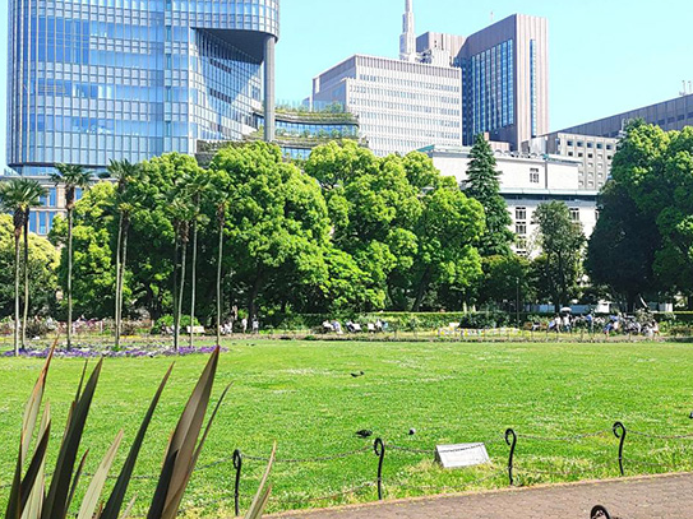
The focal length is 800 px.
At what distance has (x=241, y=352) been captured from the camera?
116 ft

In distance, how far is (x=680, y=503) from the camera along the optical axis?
10809 mm

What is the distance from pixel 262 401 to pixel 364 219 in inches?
1556

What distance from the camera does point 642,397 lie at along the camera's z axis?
2028cm

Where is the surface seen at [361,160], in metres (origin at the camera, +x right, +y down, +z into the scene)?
(1.17, -7.61, 61.34)

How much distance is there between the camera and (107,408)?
1843cm

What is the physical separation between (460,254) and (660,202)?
47.5 ft

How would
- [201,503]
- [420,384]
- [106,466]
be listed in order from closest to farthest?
1. [106,466]
2. [201,503]
3. [420,384]

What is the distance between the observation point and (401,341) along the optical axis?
44.9 m

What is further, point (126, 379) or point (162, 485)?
point (126, 379)

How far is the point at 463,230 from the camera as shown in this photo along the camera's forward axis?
59896 mm

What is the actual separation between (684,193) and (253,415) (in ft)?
142

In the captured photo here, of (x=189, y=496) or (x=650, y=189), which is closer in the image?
(x=189, y=496)

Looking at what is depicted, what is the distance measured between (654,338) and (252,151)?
28224 mm

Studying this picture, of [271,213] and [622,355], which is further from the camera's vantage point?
[271,213]

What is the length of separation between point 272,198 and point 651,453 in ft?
135

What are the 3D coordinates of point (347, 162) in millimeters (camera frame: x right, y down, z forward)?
(96, -7418, 61335)

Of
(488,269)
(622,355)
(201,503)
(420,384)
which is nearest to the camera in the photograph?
(201,503)

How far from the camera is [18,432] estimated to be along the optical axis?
50.3 ft

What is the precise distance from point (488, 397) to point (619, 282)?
40868mm

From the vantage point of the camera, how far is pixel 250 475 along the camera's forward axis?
12.5 m

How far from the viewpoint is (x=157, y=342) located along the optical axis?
42392 millimetres

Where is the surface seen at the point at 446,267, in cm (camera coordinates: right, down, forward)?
(728, 56, 5883)
